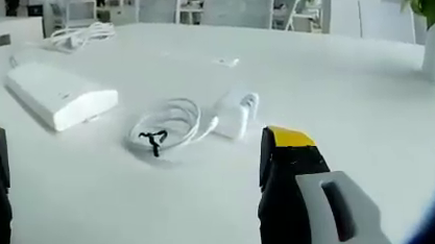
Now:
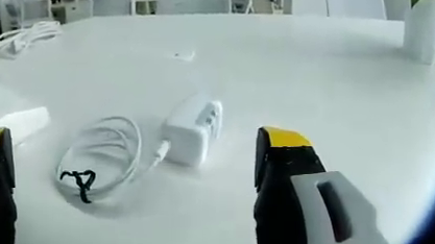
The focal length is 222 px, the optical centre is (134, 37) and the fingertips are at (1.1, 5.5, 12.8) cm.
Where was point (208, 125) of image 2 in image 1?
[248, 107]
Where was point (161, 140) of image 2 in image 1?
[212, 116]
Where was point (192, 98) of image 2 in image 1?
[235, 90]
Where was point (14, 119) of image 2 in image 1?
[91, 96]
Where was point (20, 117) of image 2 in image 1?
[96, 95]
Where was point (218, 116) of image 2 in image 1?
[255, 103]
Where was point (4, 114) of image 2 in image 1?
[81, 93]
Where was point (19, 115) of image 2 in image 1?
[93, 95]
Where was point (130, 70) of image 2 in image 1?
[183, 69]
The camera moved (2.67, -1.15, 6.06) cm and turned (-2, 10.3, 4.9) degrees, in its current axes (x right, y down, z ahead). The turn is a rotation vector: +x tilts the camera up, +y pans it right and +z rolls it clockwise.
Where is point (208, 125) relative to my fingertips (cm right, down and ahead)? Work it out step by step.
Same point in image 1: (248, 107)
Lens distortion: significant, but it mostly cancels in the depth
Corrected for the turn = (248, 107) rotated by (2, -10.3, -4.9) degrees = (205, 86)
Shift in y = 86 − 125 = -39 px
Pixels from centre = 86 − 37 = 49 px
Depth = (focal length × move down − pixels from centre × move ahead) / shift = (222 × (-1.15) − 49 × 6.06) / (-39) = (-255.3 − 296.94) / (-39) = -552.24 / (-39) = 14.2 cm
Right of the camera ≈ 5.3 cm
Down from the camera ≈ 6.3 cm
Offset = (right, down, depth) − fingertips = (5.3, 6.3, 14.2) − (1.1, 5.5, 12.8) = (4.2, 0.8, 1.4) cm
Is that point where the fingertips would close? maybe
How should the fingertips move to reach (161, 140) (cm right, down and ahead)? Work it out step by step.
Same point in image 1: (212, 116)
Lens distortion: significant, but it mostly cancels in the depth
Corrected for the turn = (212, 116) rotated by (2, -10.3, -4.9) degrees = (175, 99)
Shift in y = 99 − 140 = -41 px
Pixels from centre = 99 − 37 = 62 px
Depth = (focal length × move down − pixels from centre × move ahead) / shift = (222 × (-1.15) − 62 × 6.06) / (-41) = (-255.3 − 375.72) / (-41) = -631.02 / (-41) = 15.4 cm
Right of the camera ≈ 2.1 cm
Down from the camera ≈ 7.8 cm
Offset = (right, down, depth) − fingertips = (2.1, 7.8, 15.4) − (1.1, 5.5, 12.8) = (1.0, 2.3, 2.6) cm
Is that point where the fingertips would close? no
